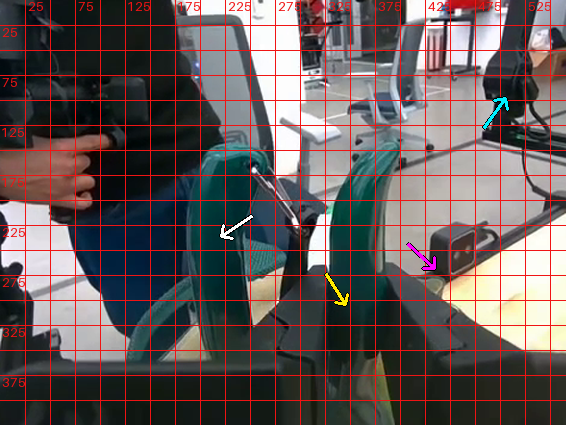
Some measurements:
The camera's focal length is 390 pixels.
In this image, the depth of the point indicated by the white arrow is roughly 0.090 m.
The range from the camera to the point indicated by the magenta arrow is 0.417 m.
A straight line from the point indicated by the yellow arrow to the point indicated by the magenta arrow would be 0.368 m long.
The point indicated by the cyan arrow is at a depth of 0.727 m.
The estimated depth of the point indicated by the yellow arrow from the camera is 0.086 m.
